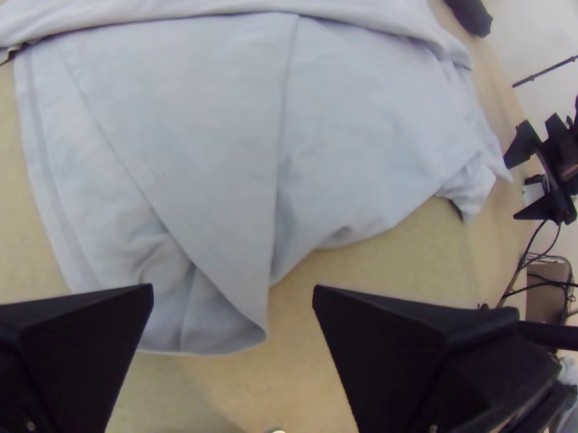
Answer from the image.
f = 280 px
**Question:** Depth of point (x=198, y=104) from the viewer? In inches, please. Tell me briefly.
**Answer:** It's about 7.2 inches away.

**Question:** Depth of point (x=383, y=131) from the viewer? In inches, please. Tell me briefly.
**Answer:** It's about 9.9 inches away.

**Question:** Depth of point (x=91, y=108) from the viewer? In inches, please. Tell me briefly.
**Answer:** It's about 6.0 inches away.

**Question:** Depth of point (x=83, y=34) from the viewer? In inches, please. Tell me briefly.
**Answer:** It's about 5.9 inches away.

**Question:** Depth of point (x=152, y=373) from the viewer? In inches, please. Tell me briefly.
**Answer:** It's about 5.9 inches away.

